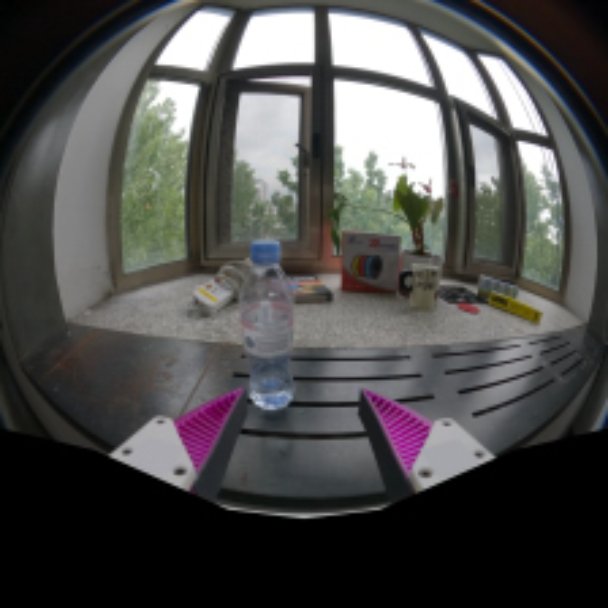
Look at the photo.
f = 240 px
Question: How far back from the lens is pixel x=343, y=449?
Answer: It's 0.232 m away.

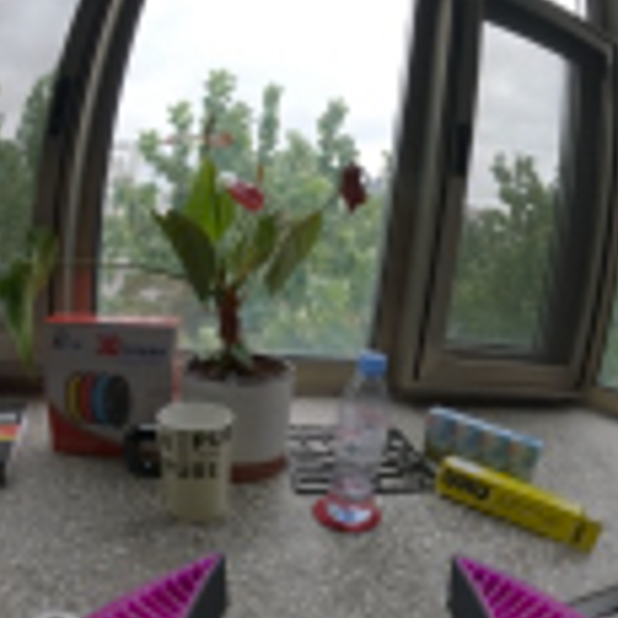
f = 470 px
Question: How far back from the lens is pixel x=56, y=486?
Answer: It's 0.550 m away.

